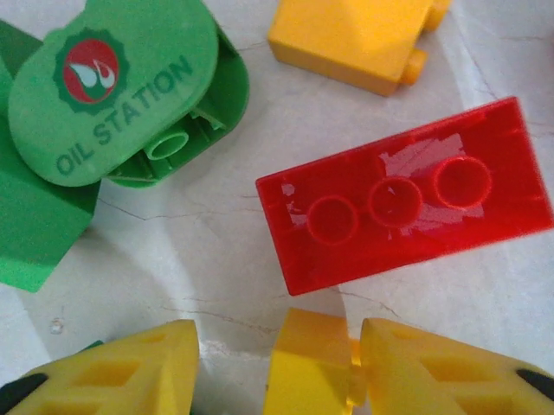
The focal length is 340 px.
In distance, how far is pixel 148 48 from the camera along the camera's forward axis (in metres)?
0.082

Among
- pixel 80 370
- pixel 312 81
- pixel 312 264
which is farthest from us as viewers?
pixel 312 81

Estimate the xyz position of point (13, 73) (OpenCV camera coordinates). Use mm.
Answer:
(-74, -38, 96)

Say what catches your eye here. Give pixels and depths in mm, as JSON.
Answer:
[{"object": "yellow brick", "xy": [312, 380], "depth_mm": 78}]

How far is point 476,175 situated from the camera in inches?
3.06

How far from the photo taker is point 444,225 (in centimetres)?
8.0

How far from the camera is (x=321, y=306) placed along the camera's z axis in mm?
109

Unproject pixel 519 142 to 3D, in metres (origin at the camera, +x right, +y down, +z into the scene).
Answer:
(0.056, -0.015, 0.076)

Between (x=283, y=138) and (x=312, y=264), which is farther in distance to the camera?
(x=283, y=138)

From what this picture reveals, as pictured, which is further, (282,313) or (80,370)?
(282,313)

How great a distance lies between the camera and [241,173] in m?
0.112

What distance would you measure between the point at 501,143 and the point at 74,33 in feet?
0.353

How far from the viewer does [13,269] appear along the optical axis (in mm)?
92

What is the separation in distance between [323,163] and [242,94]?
0.042 metres

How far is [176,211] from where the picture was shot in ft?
0.382

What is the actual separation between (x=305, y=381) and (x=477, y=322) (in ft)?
0.192

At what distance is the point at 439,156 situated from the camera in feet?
0.270
